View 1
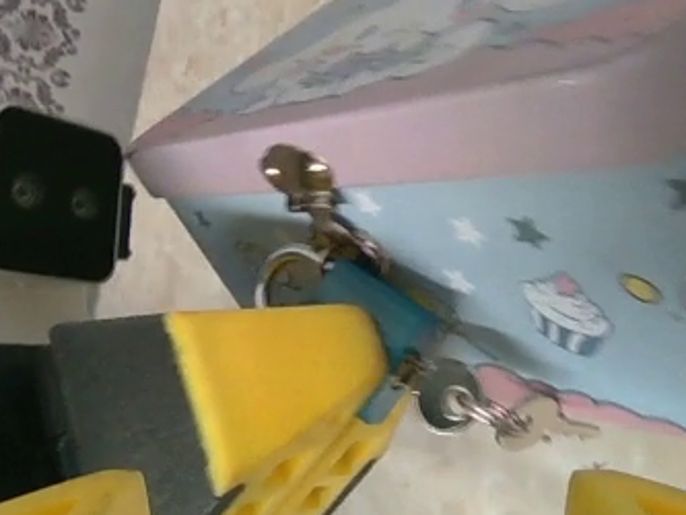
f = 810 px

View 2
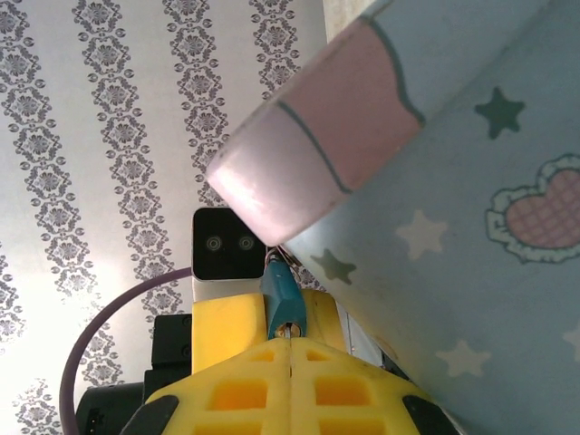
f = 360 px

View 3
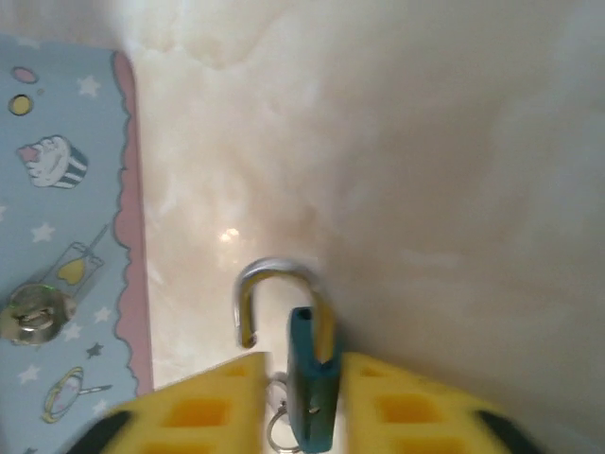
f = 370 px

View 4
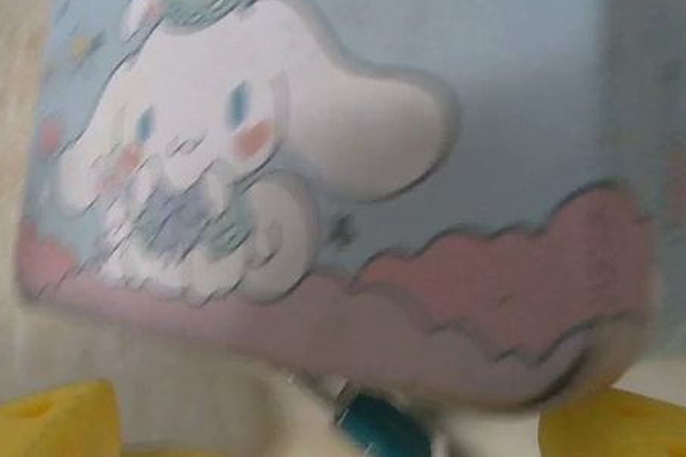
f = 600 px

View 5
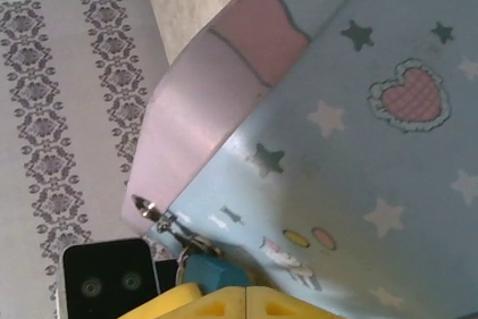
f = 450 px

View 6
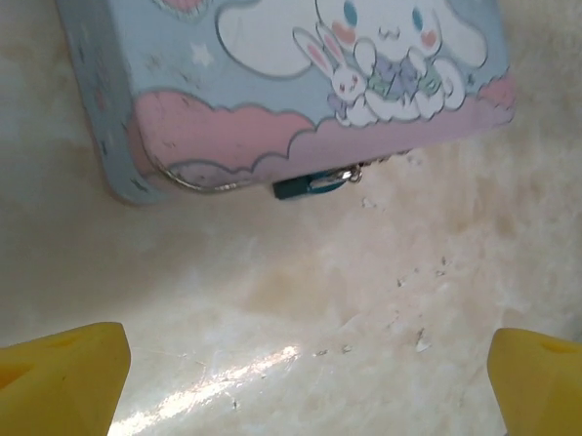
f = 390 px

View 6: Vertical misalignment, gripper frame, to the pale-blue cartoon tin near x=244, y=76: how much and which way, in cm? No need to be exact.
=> A correction of 6 cm up.
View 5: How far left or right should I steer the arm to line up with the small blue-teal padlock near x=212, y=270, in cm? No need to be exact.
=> For the small blue-teal padlock near x=212, y=270: 1 cm left.
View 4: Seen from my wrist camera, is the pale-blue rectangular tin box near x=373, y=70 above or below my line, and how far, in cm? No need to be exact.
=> That's 5 cm up, gripper frame.
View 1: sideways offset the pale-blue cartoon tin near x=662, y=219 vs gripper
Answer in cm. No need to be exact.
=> It comes to 4 cm right.
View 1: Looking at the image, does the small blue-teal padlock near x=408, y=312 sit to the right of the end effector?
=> Yes
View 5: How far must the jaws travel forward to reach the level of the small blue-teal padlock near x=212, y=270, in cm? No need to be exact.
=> 3 cm forward.
